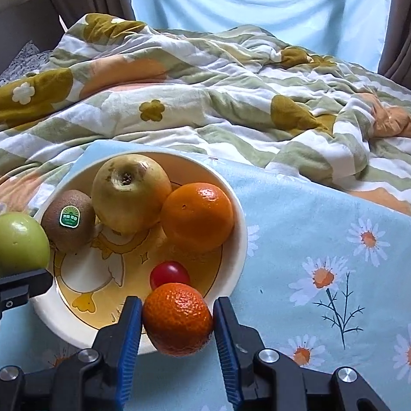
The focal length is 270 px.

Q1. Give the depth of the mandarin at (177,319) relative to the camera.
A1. 11.0 cm.

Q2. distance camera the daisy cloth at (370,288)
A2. 19.9 cm.

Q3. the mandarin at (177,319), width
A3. 3.0 cm.

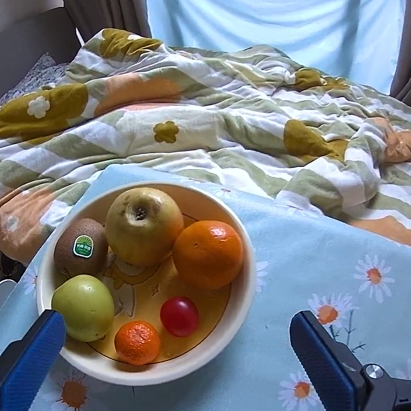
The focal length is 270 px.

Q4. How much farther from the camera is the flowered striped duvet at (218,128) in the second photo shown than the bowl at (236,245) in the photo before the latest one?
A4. 41.6 cm.

